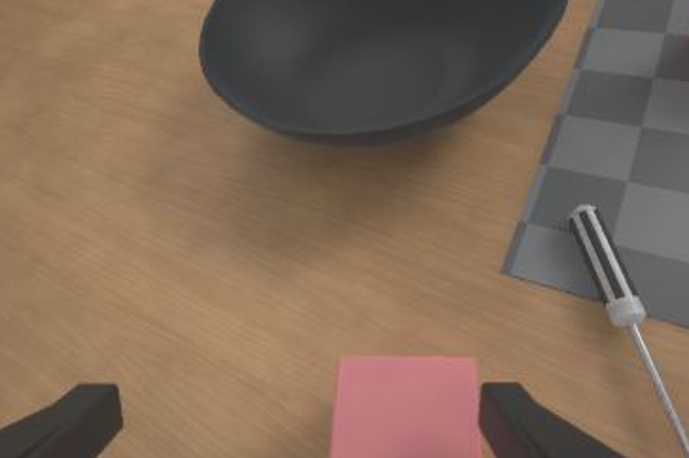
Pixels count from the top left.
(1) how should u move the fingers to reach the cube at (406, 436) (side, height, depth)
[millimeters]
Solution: Should be 30 millimeters to the right, 18 millimeters down and 13 millimeters forward.
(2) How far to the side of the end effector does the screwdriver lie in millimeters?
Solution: 119 millimeters to the right or so.
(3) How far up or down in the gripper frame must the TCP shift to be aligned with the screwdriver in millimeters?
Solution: Shift 12 millimeters up to line up.
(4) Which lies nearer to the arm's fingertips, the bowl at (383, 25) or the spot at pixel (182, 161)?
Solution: The spot at pixel (182, 161) is nearer.
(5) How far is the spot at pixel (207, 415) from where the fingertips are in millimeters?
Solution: Looks like 99 millimeters.
